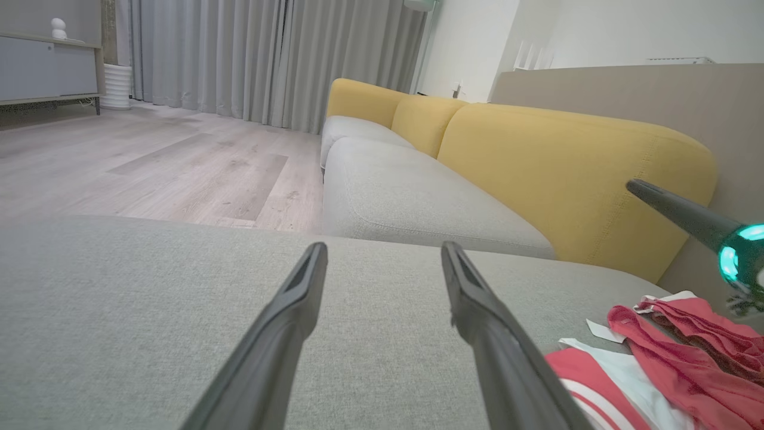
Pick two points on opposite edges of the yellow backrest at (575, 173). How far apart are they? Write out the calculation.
Actual size ~ 41.3 cm
Opposite edges: (556, 252), (590, 115)
Size in pixels = sqrt((590 - 556)**2 + (252 - 115)**2) = 141 px
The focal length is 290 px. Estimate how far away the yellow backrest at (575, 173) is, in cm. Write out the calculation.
Depth = focal length * actual size / size in pixels = 290 * 41.3 / 141 = 84.9 cm
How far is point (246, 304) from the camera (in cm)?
25.5
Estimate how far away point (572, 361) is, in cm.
22.7
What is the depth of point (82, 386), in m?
0.164
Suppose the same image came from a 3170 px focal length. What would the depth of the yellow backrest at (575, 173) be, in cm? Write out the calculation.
Depth = focal length * actual size / size in pixels = 3170 * 41.3 / 141 = 928.5 cm
